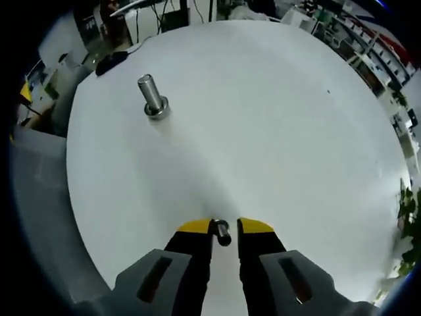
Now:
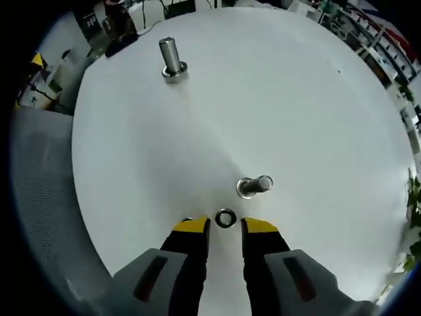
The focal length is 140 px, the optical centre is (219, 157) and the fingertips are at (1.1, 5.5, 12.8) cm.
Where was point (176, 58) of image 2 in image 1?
[157, 97]
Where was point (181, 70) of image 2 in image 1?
[162, 107]
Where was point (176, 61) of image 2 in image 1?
[157, 99]
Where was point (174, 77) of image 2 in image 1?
[157, 115]
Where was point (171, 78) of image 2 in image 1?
[153, 116]
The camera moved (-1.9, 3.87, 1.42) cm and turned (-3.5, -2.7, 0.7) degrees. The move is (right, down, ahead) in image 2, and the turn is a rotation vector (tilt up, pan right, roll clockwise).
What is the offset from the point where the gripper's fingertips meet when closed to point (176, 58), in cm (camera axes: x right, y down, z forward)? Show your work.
Match in image 1: (157, 97)
Lens distortion: too large to triangulate
Estimated depth ≈ 13.6 cm
Right of the camera ≈ -5.3 cm
Down from the camera ≈ -12.3 cm
From the fingertips = (right, down, depth) − fingertips = (-5.3, -12.3, 13.6) − (1.1, 5.5, 12.8) = (-6.4, -17.8, 0.8) cm
Between the fingers? no
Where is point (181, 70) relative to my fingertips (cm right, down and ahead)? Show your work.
Match in image 1: (162, 107)
Lens distortion: too large to triangulate
Estimated depth ≈ 15.4 cm
Right of the camera ≈ -5.0 cm
Down from the camera ≈ -11.7 cm
From the fingertips = (right, down, depth) − fingertips = (-5.0, -11.7, 15.4) − (1.1, 5.5, 12.8) = (-6.1, -17.2, 2.6) cm
Between the fingers? no
